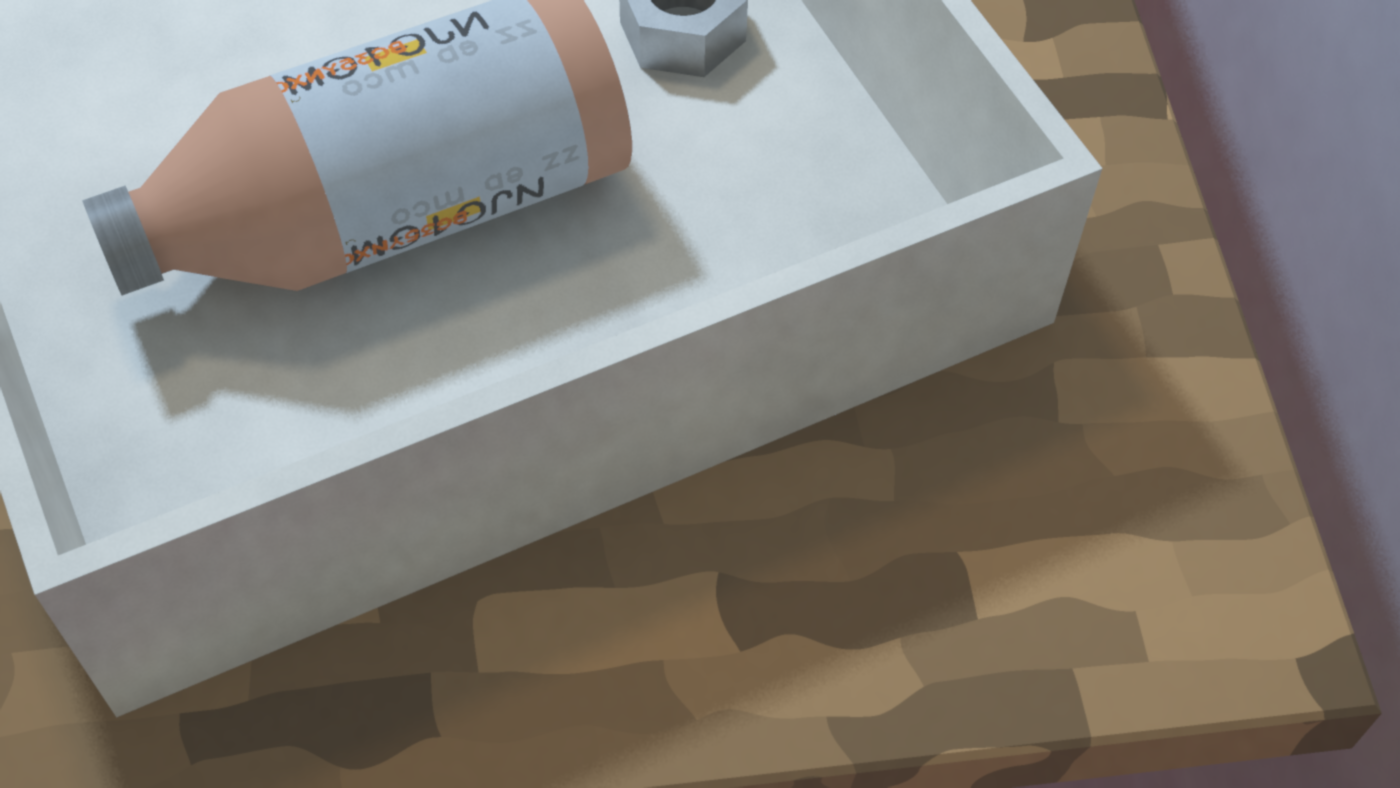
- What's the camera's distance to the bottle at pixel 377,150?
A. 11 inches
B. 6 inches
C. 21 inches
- C
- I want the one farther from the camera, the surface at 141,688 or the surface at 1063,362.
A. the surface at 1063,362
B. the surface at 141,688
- A
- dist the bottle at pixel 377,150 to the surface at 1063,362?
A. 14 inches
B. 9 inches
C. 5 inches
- B
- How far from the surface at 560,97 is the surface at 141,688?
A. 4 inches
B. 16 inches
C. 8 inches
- C
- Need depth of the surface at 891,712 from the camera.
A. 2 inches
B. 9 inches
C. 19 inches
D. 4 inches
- C
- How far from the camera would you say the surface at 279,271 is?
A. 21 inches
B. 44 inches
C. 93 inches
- A
